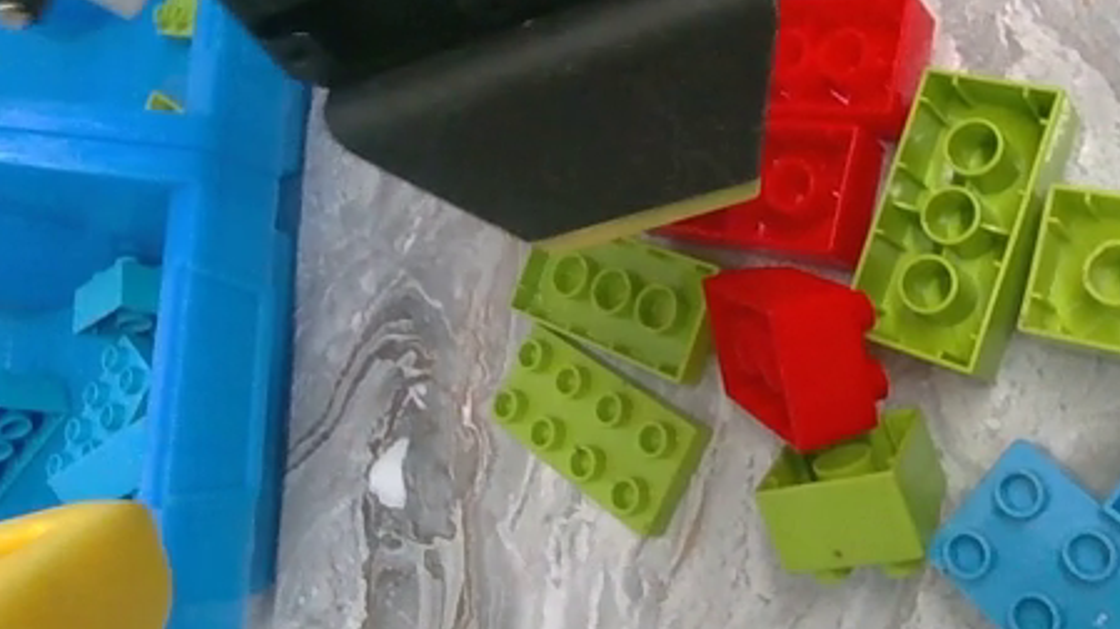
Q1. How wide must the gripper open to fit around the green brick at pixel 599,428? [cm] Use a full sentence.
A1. Edge to edge, the green brick at pixel 599,428 spans 3.2 cm.

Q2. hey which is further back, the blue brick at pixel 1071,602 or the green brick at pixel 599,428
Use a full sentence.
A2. Of the blue brick at pixel 1071,602 and the green brick at pixel 599,428, the more distant from the viewpoint is the green brick.

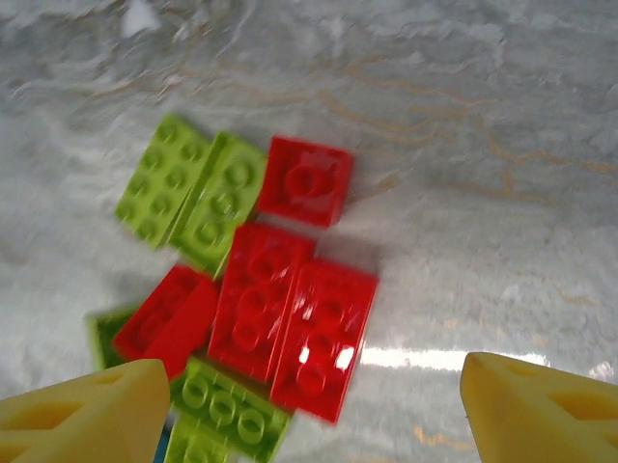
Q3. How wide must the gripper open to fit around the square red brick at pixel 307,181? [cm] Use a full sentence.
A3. Edge to edge, the square red brick at pixel 307,181 spans 3.5 cm.

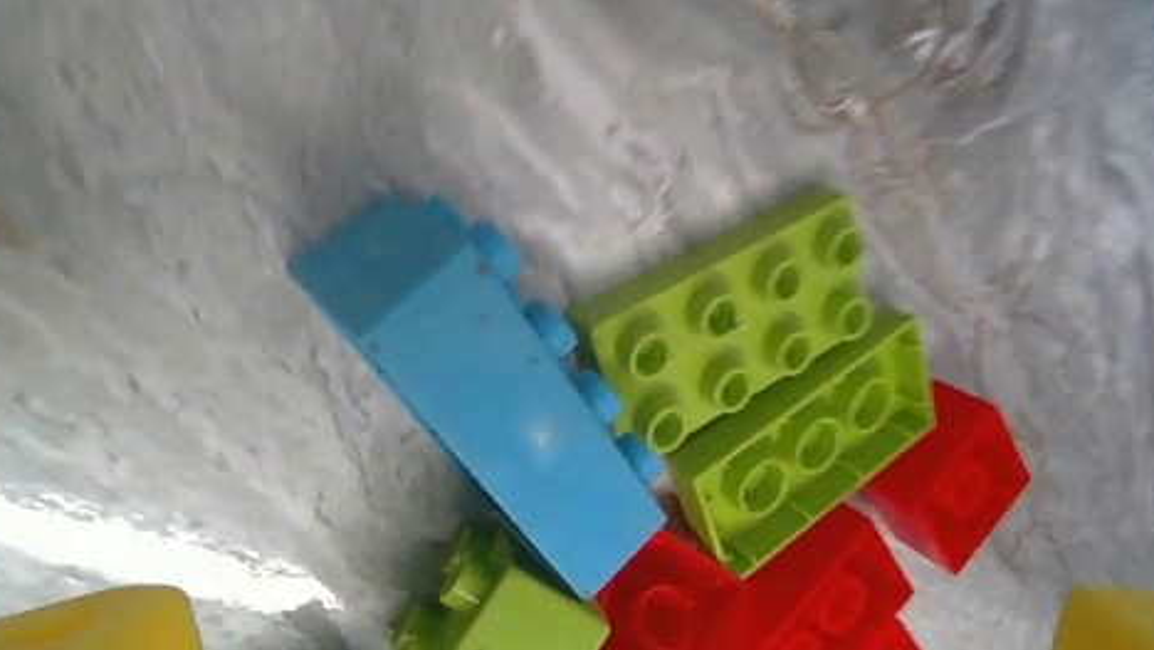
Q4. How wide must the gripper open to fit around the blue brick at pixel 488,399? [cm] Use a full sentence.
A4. Edge to edge, the blue brick at pixel 488,399 spans 2.0 cm.

